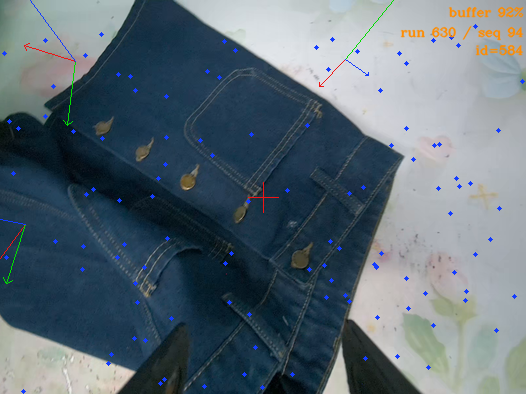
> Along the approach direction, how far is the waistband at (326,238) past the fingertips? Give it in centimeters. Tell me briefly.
Something like 12.9 cm.
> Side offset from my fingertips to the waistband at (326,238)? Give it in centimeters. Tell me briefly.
About 6.9 cm right.
